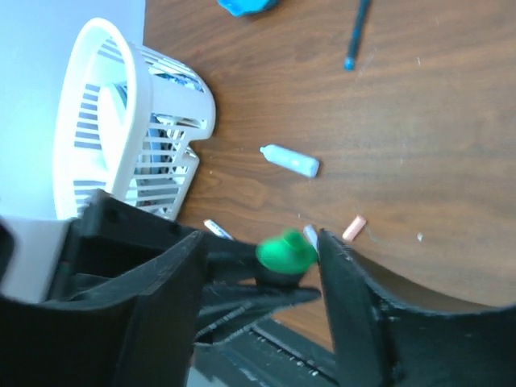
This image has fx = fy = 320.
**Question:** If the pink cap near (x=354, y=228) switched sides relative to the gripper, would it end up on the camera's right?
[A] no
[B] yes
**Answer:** A

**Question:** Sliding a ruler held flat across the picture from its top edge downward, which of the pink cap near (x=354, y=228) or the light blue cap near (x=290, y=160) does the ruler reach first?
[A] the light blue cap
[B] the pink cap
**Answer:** A

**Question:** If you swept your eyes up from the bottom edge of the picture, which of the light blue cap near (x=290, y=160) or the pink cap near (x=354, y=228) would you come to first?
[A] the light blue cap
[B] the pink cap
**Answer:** B

